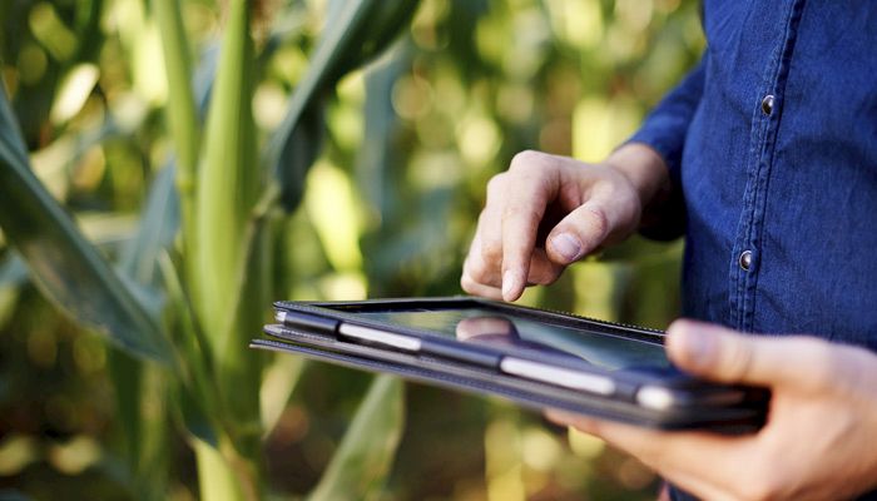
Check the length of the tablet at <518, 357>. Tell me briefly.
Estimated 9.4 in.
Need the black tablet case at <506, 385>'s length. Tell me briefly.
Around 9.1 in long.
